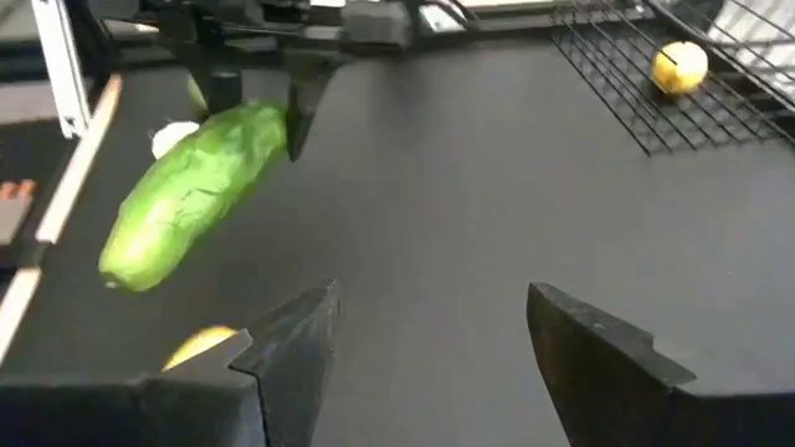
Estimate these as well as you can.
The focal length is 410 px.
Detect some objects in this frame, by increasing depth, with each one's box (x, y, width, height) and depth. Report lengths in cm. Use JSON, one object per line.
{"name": "white round object", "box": [152, 122, 48, 37], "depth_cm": 34.4}
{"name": "yellow fruit", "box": [652, 41, 56, 55], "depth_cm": 42.9}
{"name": "black wire basket", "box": [553, 0, 242, 155], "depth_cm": 44.9}

